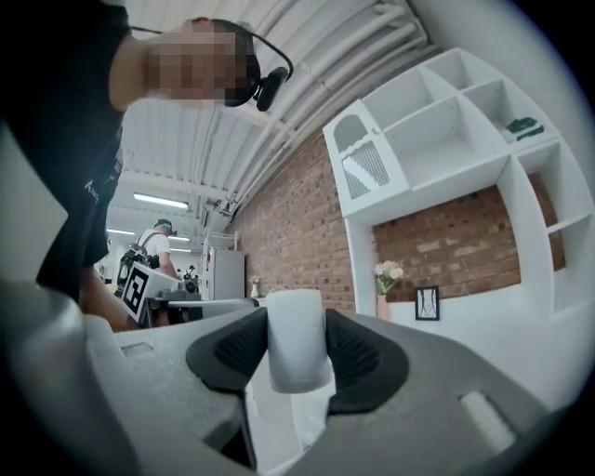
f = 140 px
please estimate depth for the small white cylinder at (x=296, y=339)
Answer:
Around 3.3 inches
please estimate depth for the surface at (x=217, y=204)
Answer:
Around 130.9 inches
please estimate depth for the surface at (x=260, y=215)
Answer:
Around 86.2 inches
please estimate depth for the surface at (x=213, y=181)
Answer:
Around 100.7 inches
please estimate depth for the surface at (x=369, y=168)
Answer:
Around 21.5 inches
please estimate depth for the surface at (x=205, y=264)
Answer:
Around 94.2 inches
